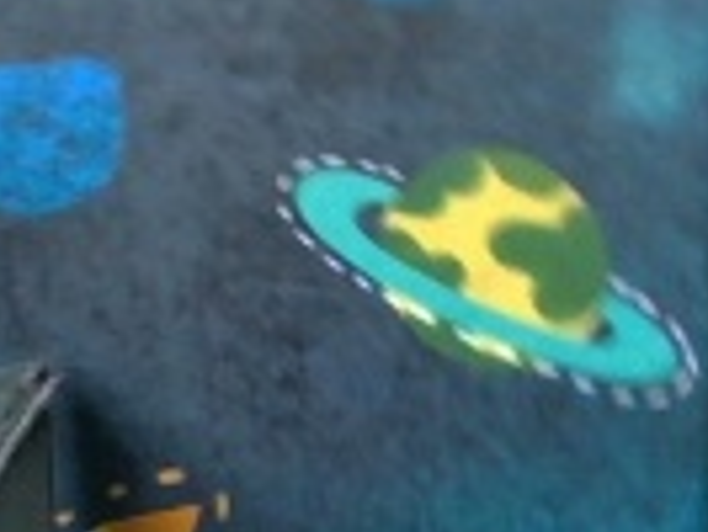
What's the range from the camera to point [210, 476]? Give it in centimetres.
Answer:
8.9 cm
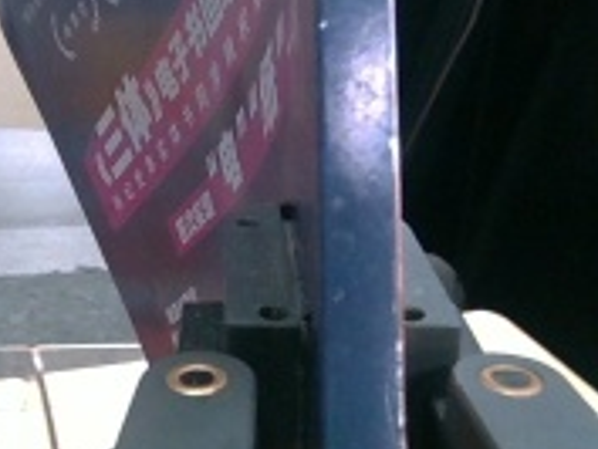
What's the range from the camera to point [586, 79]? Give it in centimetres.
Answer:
155.2 cm
